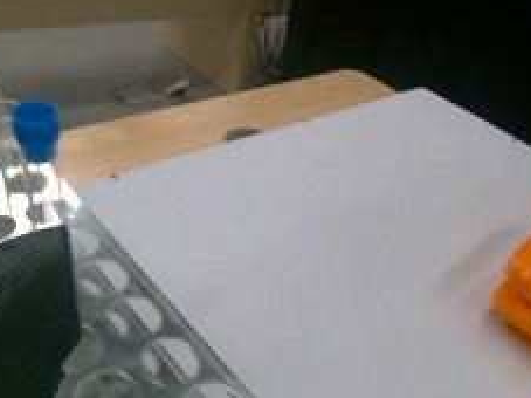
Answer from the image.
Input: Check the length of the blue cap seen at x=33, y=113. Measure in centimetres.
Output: I'd put the blue cap seen at x=33, y=113 at 2 centimetres.
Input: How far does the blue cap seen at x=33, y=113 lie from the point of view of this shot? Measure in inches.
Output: The blue cap seen at x=33, y=113 sits about 7 inches away.
